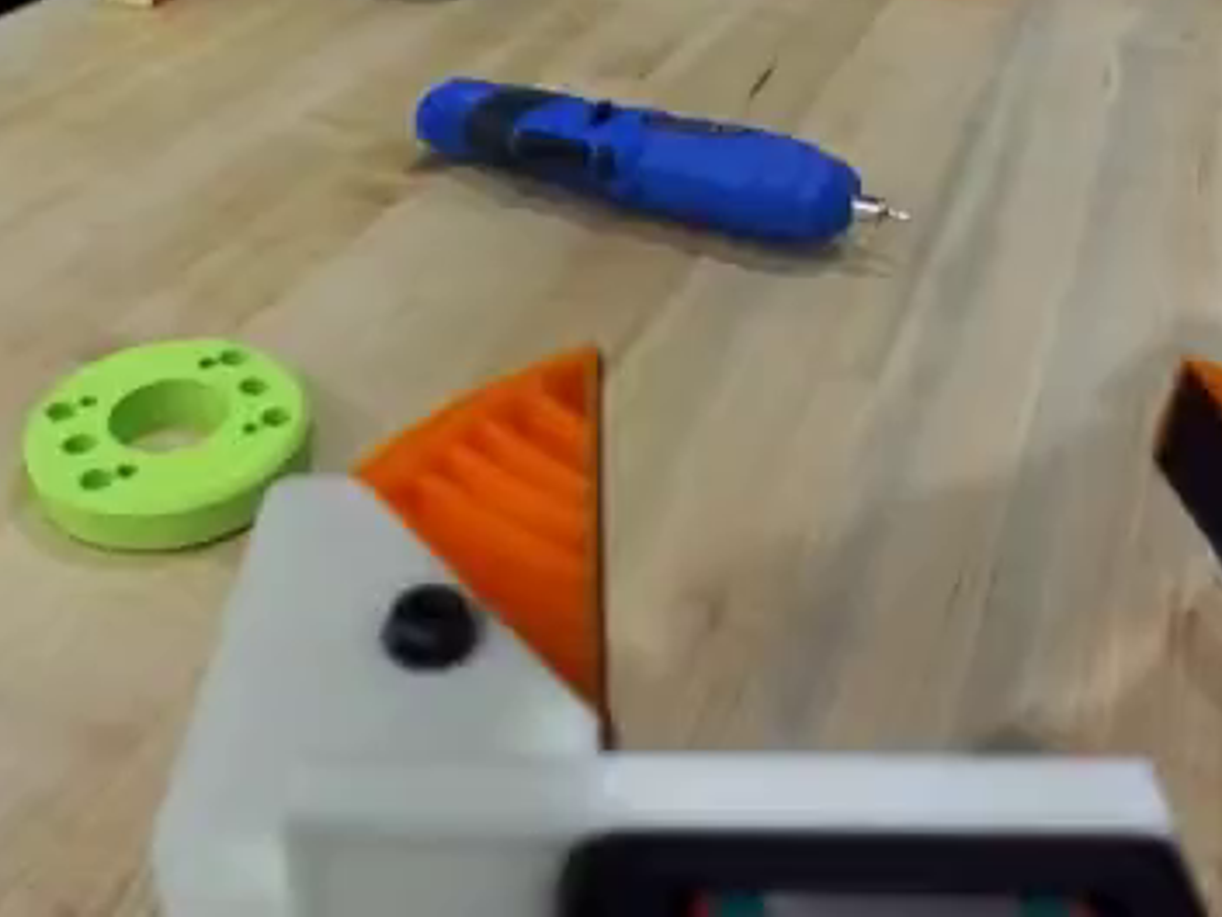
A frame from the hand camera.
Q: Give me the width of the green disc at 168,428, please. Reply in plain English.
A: The green disc at 168,428 has a width of 8.6 centimeters.
